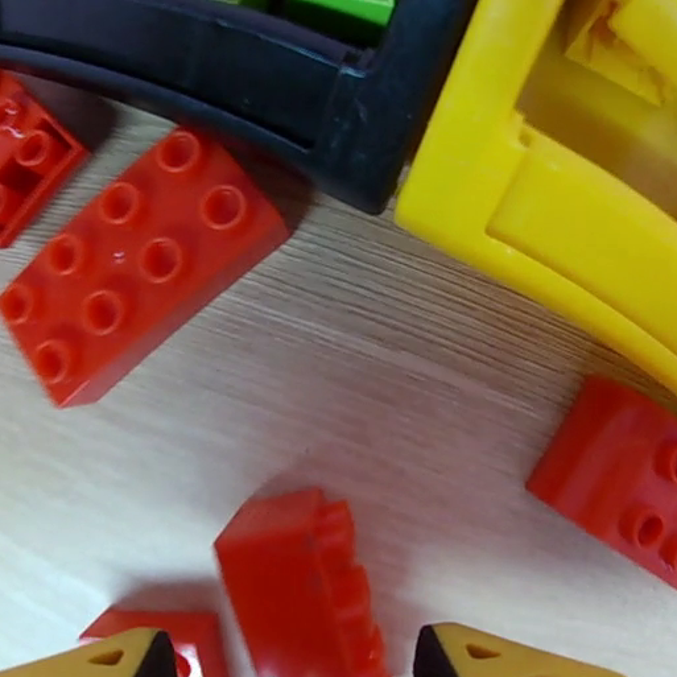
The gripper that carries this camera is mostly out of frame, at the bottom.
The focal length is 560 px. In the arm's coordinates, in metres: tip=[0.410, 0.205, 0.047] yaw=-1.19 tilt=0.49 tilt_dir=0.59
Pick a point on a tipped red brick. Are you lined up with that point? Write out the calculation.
Tipped red brick: at (296, 598)
Spot straight below the gripper: (302, 633)
Error right in the image ≈ -0.001 m
Error up in the image ≈ 0.007 m
Image right, in the arm's axes = (cos(yaw), sin(yaw)) = (cos(-1.19), sin(-1.19)) = (0.372, -0.928)
Image up, in the arm's axes = (-sin(yaw), cos(yaw)) = (0.928, 0.372)
Move = error right × image right + error up × image up = -0.001 × (0.372, -0.928) + 0.007 × (0.928, 0.372) = (0.006, 0.004) m
Goal = tip + move = (0.410, 0.205) + (0.006, 0.004) = (0.416, 0.209) m
Length of the move = √(0.006² + 0.004²) = 0.007 m
Lined up (within 0.02 m)? 0.007 < 0.02, so yes
